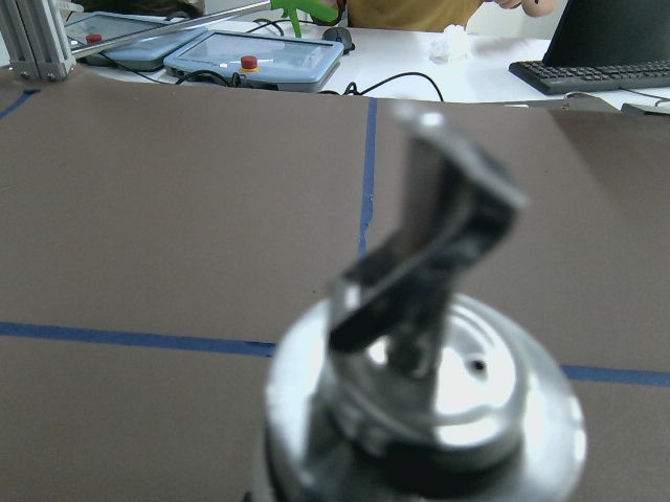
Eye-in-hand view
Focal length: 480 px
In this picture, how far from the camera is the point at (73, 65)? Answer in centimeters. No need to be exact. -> 59 cm.
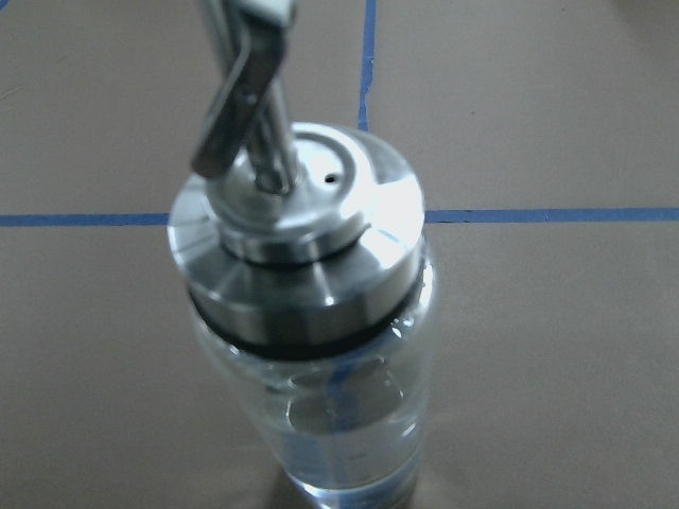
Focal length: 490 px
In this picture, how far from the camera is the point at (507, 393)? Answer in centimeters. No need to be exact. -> 24 cm.
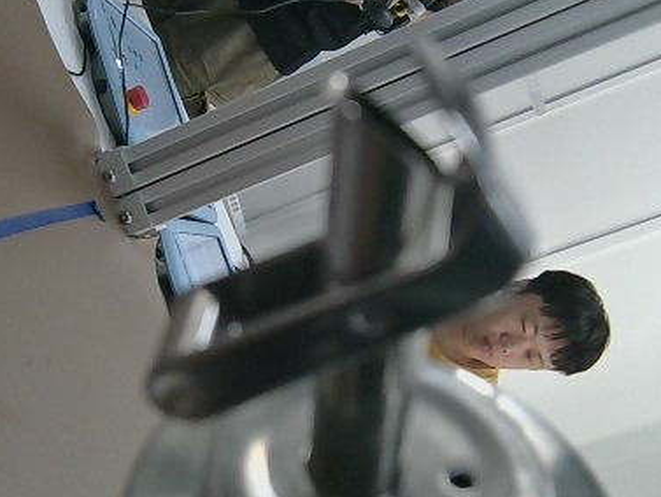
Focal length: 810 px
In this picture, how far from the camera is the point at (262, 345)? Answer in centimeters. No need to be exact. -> 13 cm.
